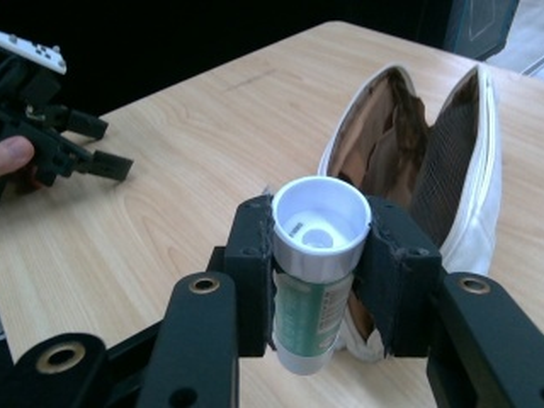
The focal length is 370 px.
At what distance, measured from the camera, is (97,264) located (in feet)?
1.007

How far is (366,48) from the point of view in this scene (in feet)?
1.812

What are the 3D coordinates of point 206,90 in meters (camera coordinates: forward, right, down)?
(0.503, -0.088, -0.153)

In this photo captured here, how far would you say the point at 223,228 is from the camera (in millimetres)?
319

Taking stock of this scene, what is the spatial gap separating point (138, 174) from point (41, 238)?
105mm

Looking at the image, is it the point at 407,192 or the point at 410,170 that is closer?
the point at 407,192

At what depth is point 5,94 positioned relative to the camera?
1.024 ft

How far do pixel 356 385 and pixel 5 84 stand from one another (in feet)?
1.141

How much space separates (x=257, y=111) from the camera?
0.452m

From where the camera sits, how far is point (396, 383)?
21.6 centimetres

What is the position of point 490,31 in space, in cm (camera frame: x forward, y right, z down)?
(157.4, 96.1, -75.9)

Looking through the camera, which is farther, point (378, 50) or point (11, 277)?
point (378, 50)

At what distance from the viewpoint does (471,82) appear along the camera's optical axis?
0.800 ft

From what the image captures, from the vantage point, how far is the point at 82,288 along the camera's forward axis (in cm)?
29.2

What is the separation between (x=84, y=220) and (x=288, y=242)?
31.5 cm

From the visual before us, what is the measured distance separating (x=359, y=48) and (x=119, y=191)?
1.328ft

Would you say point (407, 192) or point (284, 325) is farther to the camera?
point (407, 192)
